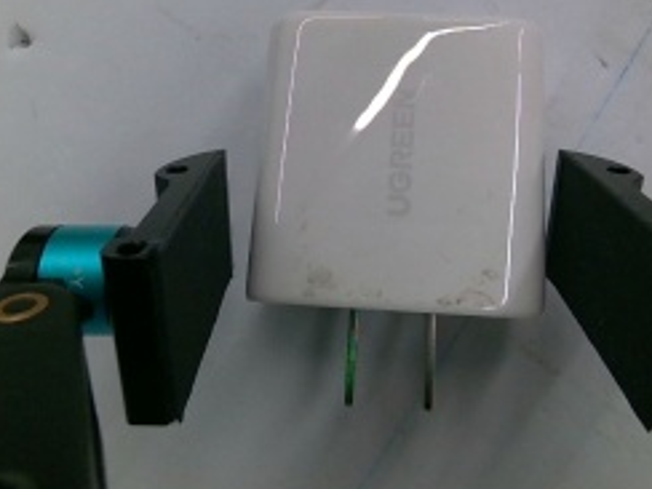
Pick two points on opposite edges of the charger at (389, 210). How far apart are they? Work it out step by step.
True span ≈ 4.3 cm
Edge pixels: (255, 205), (543, 216)
Span in pixels = √((543 − 255)² + (216 − 205)²) = 288 px
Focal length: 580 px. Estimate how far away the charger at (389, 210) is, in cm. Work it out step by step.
Distance = focal length × true span ÷ span in pixels = 580 × 4.3 ÷ 288 = 8.7 cm
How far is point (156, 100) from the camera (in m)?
0.123
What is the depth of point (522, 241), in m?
0.087
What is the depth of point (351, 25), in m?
0.096
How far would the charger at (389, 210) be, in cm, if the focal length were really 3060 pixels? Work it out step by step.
Distance = focal length × true span ÷ span in pixels = 3060 × 4.3 ÷ 288 = 45.7 cm
